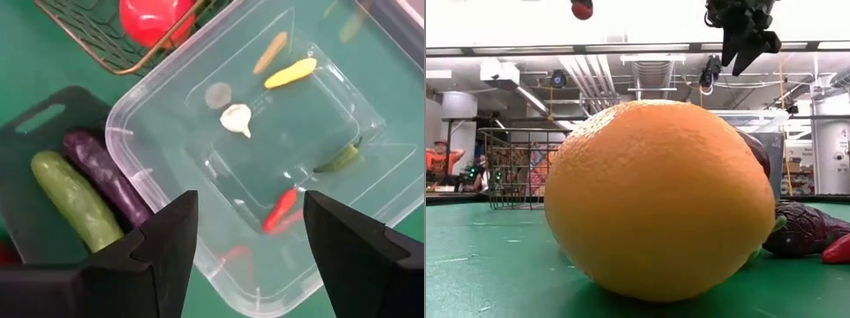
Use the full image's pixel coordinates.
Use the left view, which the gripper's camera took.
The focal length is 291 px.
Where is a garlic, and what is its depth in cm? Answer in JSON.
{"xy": [236, 118], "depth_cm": 33.3}
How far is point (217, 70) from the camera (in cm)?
24.9
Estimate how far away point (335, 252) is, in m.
0.084
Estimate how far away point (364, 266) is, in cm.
6.9
